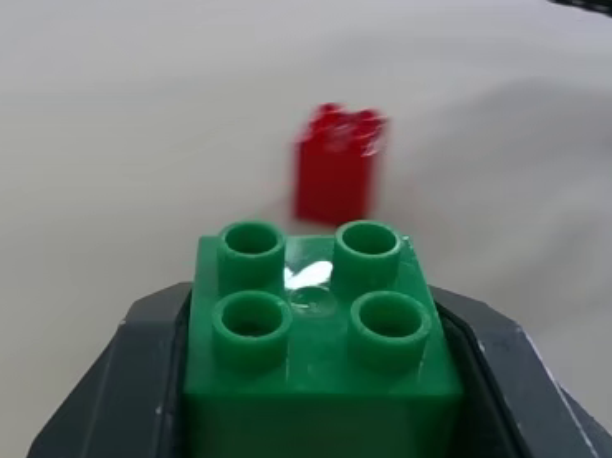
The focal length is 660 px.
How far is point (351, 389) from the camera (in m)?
0.069
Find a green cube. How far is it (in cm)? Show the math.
Position in the image: (321, 387)
Edges: (187, 398), (460, 398)
Apparent span = 460 - 187 = 273 px
Real span ≈ 2.9 cm
Depth = focal length × real span / apparent span = 660 × 2.9 / 273 = 7.0 cm
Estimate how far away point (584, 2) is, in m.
0.292
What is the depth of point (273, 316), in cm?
7.5
